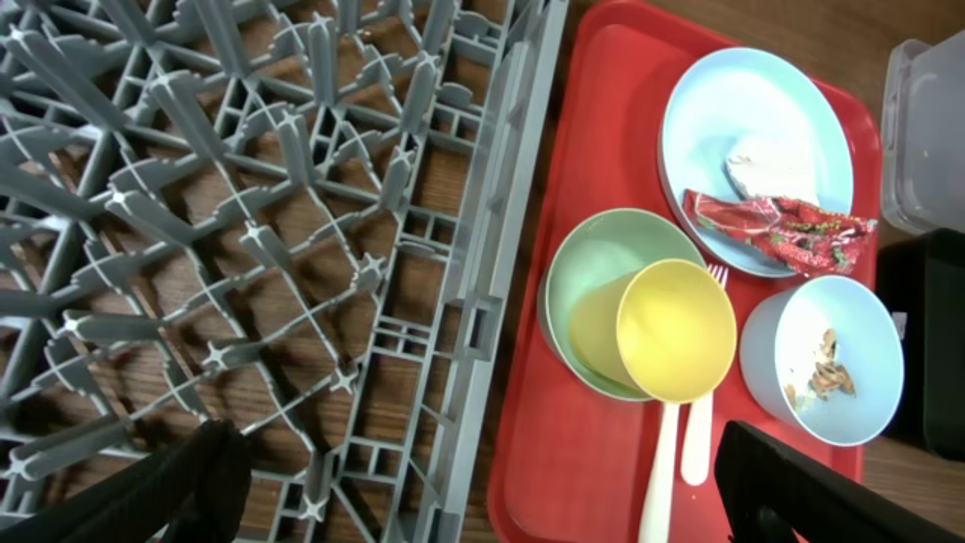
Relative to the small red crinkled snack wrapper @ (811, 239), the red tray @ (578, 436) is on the left in the image.
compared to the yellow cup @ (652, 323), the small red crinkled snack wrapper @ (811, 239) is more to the right in this shot.
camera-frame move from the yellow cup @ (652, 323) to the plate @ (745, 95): 11 cm right, 18 cm up and 8 cm forward
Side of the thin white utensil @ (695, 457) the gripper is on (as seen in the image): left
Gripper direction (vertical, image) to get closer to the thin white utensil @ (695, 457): down.
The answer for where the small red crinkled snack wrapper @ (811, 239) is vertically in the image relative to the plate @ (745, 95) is down.
